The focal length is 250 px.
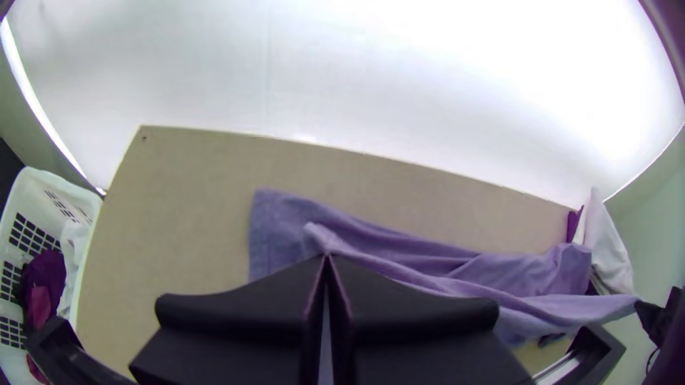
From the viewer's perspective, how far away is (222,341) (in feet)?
0.126

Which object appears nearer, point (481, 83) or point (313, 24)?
point (313, 24)

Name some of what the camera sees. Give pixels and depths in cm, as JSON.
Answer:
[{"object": "cloth", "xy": [427, 271], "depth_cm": 26.7}]

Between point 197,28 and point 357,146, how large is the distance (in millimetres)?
299

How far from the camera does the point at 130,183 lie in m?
0.255

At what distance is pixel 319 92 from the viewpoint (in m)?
0.312

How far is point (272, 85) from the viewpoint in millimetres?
302

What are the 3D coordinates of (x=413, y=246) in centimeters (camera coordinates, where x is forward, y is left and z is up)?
(27.6, -10.5, -5.9)

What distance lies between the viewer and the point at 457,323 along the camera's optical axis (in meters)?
0.038

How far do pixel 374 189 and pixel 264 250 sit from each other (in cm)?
16.0

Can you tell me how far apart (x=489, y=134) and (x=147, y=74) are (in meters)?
0.554

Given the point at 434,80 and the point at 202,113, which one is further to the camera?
the point at 202,113

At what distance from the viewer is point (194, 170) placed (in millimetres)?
283

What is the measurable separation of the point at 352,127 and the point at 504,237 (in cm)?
30.9

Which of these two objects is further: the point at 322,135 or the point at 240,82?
the point at 322,135

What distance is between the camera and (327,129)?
0.366 m

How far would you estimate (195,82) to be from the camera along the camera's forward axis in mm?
285

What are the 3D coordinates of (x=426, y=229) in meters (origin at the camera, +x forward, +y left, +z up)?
(0.303, -0.133, -0.042)
